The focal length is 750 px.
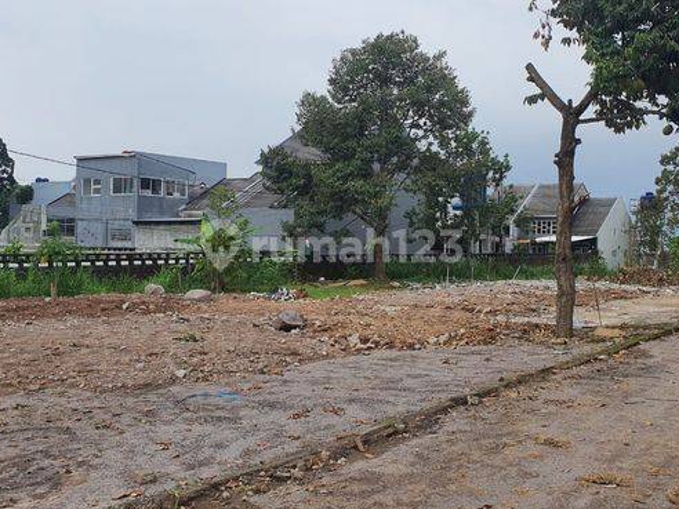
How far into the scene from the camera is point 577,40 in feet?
41.9

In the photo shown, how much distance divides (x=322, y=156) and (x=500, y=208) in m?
7.06

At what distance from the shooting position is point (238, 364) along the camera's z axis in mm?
8027

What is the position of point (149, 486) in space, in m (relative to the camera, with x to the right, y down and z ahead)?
(-1.05, 1.28, 4.17)

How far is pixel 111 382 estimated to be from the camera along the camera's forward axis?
23.1 feet

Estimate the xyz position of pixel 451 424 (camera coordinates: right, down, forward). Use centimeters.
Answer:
(84, 127, 567)

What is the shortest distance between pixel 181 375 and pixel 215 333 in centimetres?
230

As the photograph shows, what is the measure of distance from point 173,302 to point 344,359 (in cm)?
549

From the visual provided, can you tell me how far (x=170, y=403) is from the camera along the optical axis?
6.25 metres

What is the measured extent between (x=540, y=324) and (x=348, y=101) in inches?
671

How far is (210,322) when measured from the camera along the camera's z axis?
1061 centimetres

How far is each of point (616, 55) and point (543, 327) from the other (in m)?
4.22

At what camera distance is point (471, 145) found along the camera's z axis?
26790 mm

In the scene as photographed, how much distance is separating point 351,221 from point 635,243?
1397 centimetres

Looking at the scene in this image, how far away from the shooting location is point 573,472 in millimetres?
4453

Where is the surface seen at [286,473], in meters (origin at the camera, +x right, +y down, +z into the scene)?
(-0.31, 1.29, 4.44)

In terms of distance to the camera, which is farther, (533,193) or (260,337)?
(533,193)

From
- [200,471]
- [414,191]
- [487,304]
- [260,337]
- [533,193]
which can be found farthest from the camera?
[533,193]

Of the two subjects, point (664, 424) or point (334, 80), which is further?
point (334, 80)

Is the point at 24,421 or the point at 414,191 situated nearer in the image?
the point at 24,421

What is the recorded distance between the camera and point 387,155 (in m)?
26.7

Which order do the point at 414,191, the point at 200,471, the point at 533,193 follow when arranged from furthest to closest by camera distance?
the point at 533,193, the point at 414,191, the point at 200,471

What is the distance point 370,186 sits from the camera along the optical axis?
25.4m
